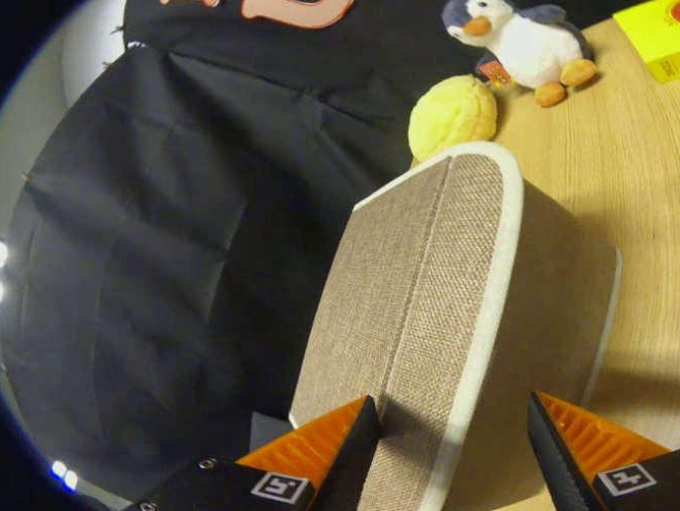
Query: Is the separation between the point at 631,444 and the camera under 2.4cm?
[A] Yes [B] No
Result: [B] No
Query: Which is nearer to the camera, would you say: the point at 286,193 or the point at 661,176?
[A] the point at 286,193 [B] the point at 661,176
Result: [B] the point at 661,176
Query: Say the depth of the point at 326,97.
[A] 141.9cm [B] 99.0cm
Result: [B] 99.0cm
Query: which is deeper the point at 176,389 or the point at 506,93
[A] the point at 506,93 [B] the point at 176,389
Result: [B] the point at 176,389
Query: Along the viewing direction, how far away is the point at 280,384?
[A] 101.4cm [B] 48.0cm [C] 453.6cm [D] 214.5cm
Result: [A] 101.4cm
